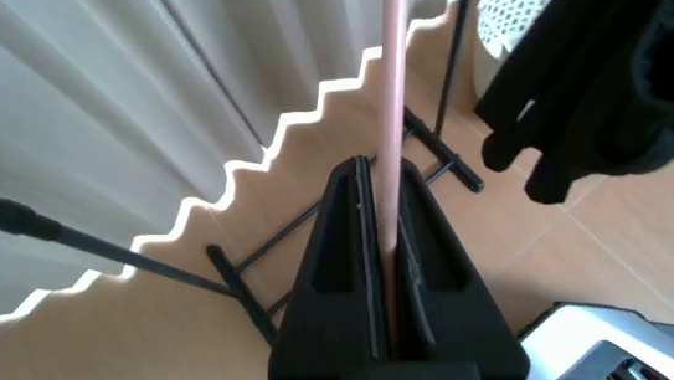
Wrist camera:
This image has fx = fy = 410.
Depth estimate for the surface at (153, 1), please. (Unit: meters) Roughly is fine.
0.73 meters
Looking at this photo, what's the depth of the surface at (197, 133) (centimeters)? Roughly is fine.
108 centimeters
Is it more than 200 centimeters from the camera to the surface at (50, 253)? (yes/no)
No
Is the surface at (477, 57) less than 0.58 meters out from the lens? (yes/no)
No
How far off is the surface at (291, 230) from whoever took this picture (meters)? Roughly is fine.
1.23 meters
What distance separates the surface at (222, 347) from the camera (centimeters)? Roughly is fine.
115 centimeters
